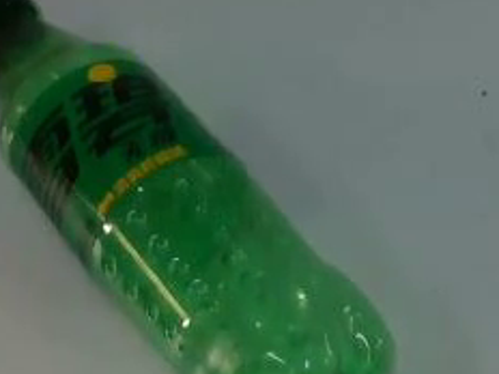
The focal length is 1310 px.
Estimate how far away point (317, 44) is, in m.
0.55
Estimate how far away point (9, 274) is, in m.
0.48
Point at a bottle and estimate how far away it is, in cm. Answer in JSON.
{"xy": [278, 347], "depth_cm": 40.8}
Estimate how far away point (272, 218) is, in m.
0.45
